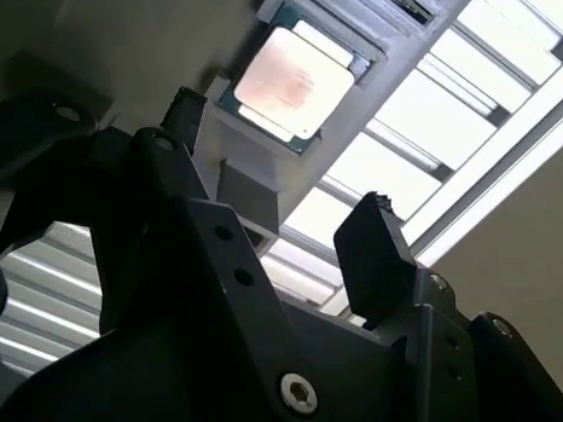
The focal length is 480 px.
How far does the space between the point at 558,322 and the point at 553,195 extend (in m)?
0.538

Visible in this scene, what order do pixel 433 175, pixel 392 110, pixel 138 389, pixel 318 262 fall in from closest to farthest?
pixel 138 389
pixel 392 110
pixel 433 175
pixel 318 262

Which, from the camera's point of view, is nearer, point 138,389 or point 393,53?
point 138,389

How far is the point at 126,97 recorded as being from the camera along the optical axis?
0.715 feet

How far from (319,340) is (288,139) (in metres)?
0.146

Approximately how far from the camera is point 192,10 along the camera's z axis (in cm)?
19.7

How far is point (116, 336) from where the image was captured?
0.071 meters

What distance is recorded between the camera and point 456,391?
8.3cm

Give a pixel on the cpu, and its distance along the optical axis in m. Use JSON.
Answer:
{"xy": [289, 82], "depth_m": 0.202}

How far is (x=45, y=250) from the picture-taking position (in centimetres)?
27.7

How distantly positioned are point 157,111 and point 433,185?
0.151m

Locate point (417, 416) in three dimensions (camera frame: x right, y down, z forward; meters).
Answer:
(0.020, 0.031, 0.074)

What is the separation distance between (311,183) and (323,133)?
0.030 metres

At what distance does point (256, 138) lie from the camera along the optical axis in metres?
0.221

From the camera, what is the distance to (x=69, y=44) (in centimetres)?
20.2

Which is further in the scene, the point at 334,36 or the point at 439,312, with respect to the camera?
the point at 334,36

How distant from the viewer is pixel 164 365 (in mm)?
69

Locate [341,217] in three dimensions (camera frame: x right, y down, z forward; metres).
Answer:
(0.034, 0.003, 0.272)
